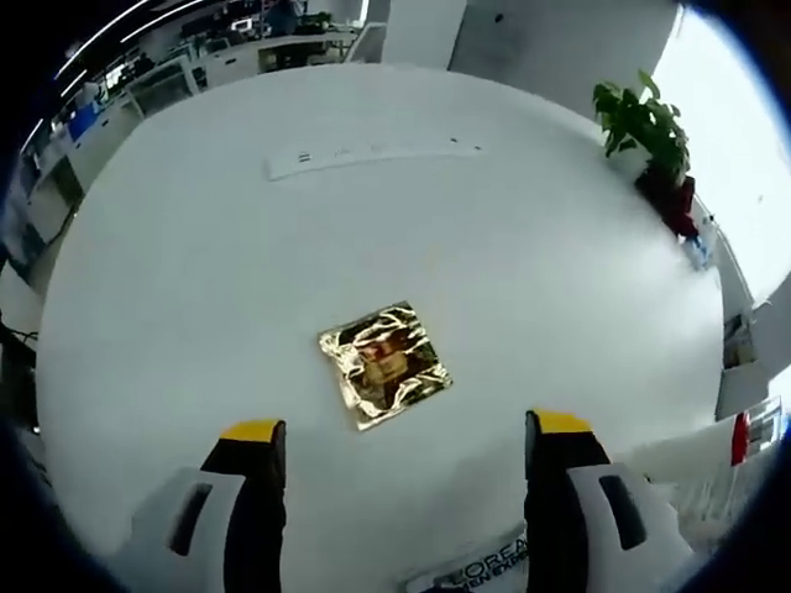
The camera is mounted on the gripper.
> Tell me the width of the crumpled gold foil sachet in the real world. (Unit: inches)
2.5
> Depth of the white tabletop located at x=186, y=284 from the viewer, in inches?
6.3
